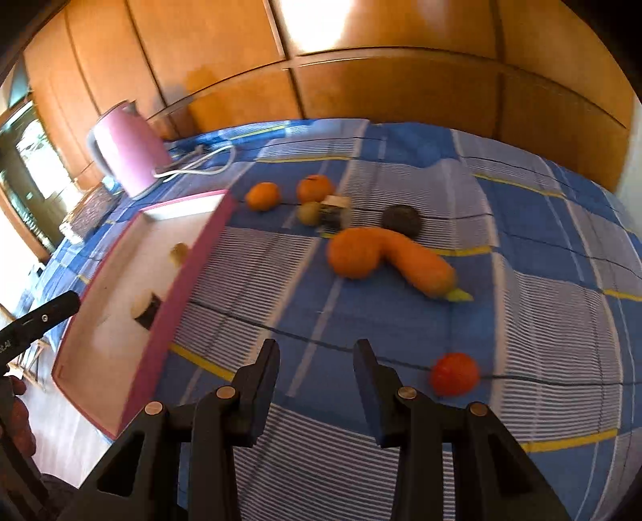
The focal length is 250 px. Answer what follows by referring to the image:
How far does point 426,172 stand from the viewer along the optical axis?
0.28 meters

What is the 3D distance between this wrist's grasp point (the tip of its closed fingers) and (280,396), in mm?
53

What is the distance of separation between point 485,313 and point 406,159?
0.24 meters

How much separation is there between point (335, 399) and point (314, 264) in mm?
119

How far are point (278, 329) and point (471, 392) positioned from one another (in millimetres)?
146

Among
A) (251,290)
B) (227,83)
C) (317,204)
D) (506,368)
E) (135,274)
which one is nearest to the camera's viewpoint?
(506,368)

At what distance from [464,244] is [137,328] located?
33.6 cm

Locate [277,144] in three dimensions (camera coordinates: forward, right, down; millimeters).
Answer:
(391, -69, -242)

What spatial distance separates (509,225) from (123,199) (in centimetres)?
85.0

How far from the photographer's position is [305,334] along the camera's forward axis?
0.586 feet

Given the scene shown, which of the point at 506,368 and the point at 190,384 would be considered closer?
the point at 506,368

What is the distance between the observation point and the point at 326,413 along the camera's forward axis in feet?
0.46

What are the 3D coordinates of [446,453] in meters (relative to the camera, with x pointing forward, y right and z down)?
(0.106, 0.079, 0.105)

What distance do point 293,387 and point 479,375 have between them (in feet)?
0.41

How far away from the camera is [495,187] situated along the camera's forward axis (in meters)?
0.24

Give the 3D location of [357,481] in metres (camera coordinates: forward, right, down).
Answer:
(0.108, 0.025, 0.119)

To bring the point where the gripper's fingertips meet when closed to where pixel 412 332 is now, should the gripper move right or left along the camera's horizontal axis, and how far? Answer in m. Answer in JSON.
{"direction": "right", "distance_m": 0.067}

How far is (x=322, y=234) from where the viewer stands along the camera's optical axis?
0.803 ft

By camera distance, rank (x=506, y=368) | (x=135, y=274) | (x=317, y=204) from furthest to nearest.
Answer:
1. (x=135, y=274)
2. (x=317, y=204)
3. (x=506, y=368)

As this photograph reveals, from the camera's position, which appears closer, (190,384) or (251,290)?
(190,384)

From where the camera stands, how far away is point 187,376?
0.559 feet

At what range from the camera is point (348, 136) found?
0.34 m

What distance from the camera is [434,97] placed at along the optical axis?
31.3 centimetres

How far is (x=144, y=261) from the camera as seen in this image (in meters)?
0.28

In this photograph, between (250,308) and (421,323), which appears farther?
(250,308)

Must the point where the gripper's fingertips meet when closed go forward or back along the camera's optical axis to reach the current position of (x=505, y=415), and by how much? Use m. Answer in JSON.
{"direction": "back", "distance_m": 0.025}

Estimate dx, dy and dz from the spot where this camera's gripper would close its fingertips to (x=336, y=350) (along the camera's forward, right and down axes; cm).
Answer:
(3.7, 1.3, 1.3)
